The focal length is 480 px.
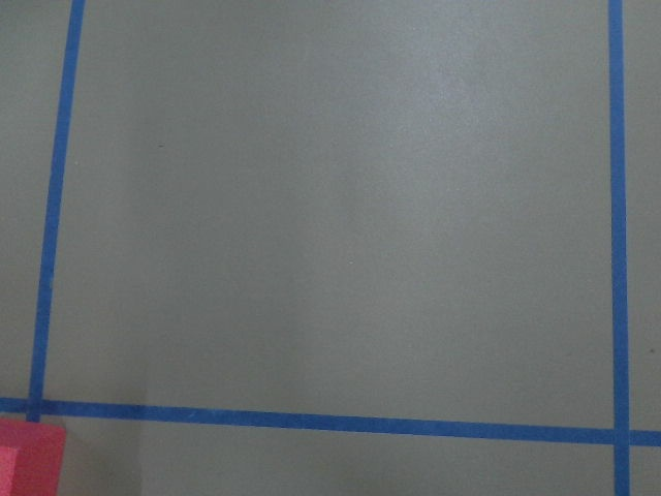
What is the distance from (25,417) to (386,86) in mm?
344

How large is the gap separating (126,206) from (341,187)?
0.154 metres

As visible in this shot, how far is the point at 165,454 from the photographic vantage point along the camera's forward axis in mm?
321

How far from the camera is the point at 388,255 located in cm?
33.3

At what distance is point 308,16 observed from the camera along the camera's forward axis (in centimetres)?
35.3

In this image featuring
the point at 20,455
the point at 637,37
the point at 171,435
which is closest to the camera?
the point at 20,455

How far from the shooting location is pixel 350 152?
1.120 feet

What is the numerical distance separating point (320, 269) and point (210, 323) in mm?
85

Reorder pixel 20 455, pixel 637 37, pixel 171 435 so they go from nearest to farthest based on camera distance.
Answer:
pixel 20 455 < pixel 171 435 < pixel 637 37

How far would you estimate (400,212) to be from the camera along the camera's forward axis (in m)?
0.336

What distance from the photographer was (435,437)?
31.8cm

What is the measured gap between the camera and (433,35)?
0.349 metres

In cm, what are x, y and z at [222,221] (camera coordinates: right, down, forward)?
(-7.7, -1.7, 33.8)

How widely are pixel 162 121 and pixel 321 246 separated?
0.487 ft

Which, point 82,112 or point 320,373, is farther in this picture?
point 82,112

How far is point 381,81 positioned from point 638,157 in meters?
0.189

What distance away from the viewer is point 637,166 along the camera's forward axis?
0.333m

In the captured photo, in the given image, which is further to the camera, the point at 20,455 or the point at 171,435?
the point at 171,435

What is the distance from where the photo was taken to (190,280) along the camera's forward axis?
334mm

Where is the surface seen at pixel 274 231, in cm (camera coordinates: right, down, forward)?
(-4.0, -1.0, 33.6)

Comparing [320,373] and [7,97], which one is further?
[7,97]

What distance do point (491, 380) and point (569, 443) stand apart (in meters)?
0.065

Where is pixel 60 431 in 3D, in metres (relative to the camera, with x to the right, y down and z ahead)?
(-0.182, 0.124, 0.319)
